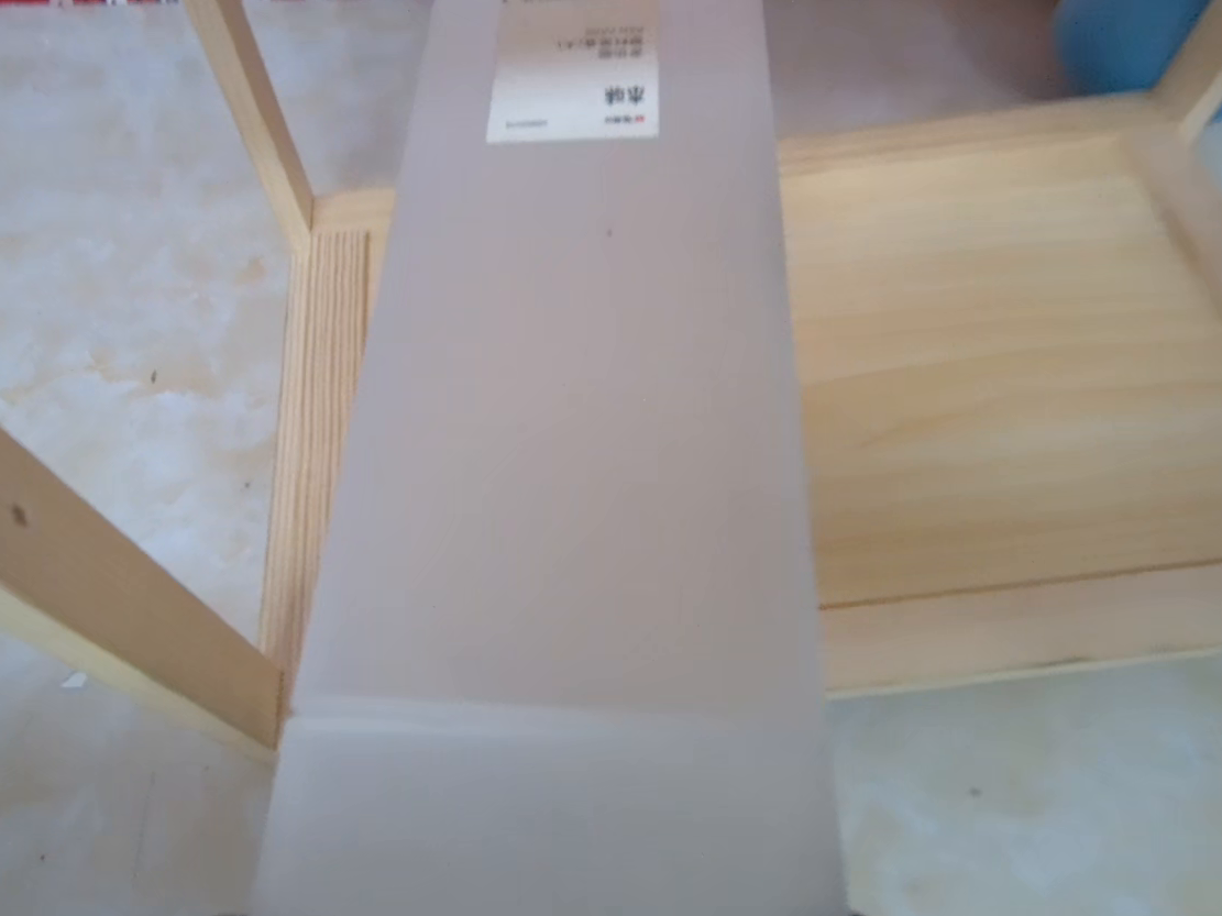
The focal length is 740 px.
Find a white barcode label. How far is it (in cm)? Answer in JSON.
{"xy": [579, 7], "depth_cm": 15.8}
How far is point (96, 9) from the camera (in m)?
0.365
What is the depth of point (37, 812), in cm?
19.8
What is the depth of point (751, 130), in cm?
13.9
